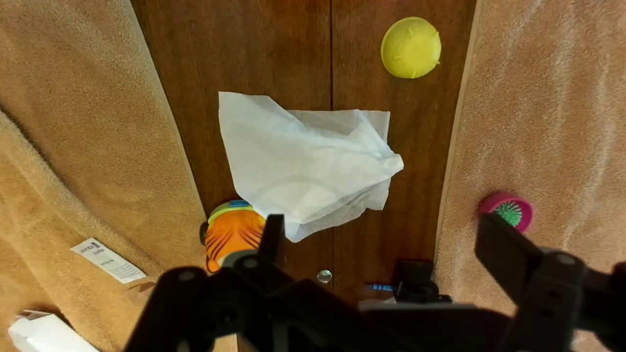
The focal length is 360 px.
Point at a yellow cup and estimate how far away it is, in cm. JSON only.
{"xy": [412, 48], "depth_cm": 34.1}
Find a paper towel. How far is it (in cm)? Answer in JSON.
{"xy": [308, 166], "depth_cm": 41.4}
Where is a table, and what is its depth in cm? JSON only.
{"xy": [283, 58], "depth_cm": 37.2}
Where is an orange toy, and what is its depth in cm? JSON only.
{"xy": [235, 230], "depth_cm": 40.1}
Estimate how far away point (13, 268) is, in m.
0.457
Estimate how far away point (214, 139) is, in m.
0.405
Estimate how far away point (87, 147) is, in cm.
39.2
